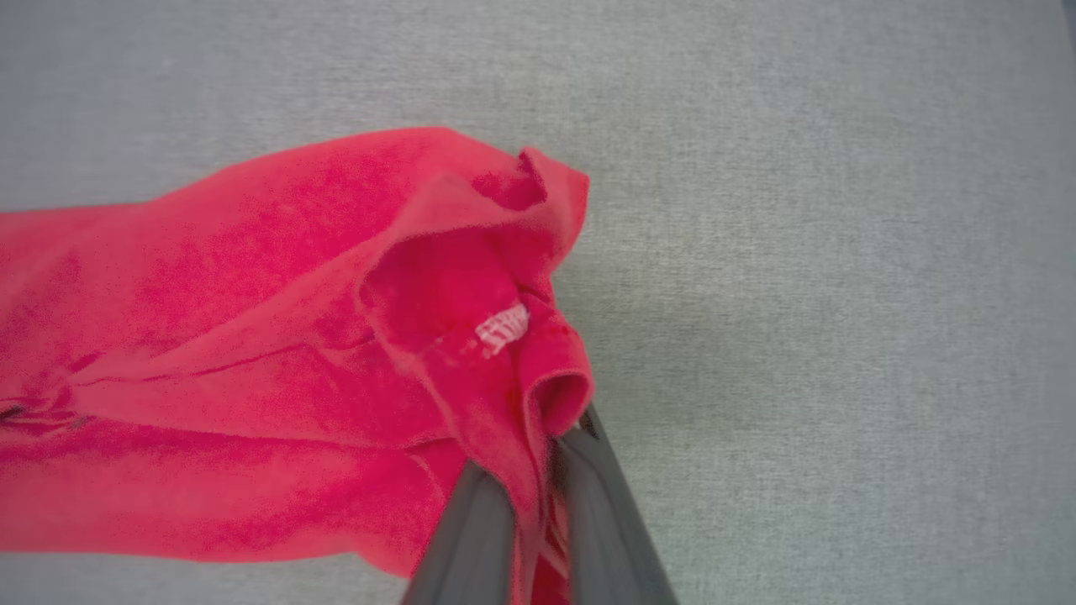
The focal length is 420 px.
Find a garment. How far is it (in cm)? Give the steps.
Position in the image: (276, 353)
Opposite edges: (296, 149), (296, 557)
Span in pixels = 557 - 149 = 408 px
Actual span ≈ 15.1 cm
Depth = focal length · actual span / span in pixels = 420 · 15.1 / 408 = 15.5 cm
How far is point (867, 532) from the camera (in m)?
0.155
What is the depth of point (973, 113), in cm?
17.3
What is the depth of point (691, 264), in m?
0.162
